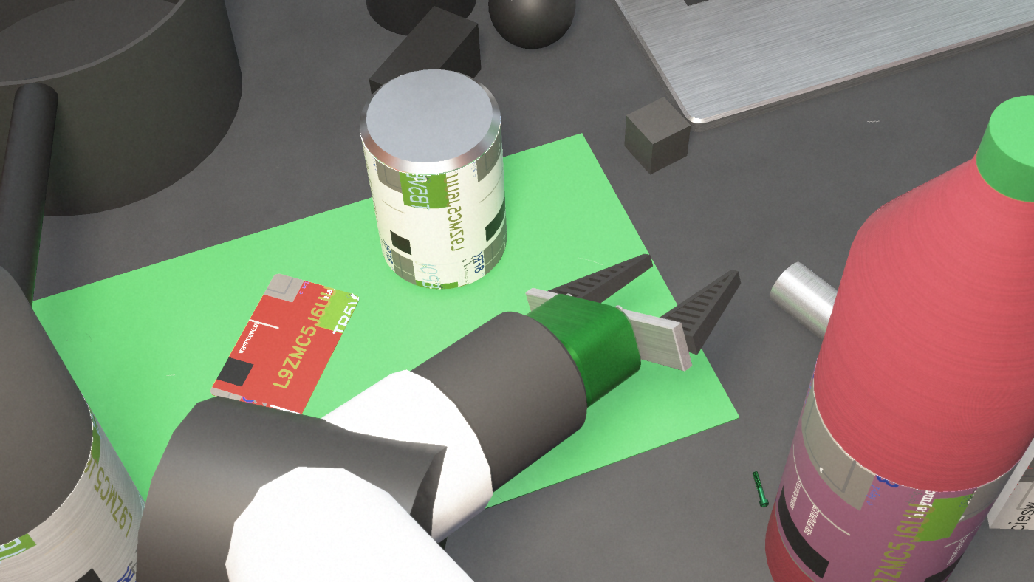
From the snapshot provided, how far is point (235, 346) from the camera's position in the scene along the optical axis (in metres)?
0.73

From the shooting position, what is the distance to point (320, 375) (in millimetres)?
721

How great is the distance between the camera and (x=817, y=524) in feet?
1.87

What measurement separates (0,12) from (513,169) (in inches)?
14.43

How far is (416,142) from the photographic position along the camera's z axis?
67.3 centimetres

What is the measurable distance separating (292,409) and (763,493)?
25.4 cm

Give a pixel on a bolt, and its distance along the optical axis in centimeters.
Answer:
(761,493), 67.1 centimeters

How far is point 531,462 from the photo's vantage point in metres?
0.56

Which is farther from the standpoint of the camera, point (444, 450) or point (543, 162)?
point (543, 162)

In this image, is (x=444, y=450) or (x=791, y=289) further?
(x=791, y=289)

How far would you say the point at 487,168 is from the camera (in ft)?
2.24

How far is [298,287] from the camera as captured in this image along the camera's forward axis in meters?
0.76

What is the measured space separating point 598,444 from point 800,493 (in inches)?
5.71

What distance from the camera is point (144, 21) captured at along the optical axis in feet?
2.90

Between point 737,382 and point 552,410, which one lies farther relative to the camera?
point 737,382

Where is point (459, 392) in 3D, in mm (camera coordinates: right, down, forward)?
(-24, 42, 536)

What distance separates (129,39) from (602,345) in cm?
46.4

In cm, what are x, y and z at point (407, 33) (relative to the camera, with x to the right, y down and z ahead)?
(-7.3, -17.2, 87.4)

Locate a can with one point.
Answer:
(436,177)
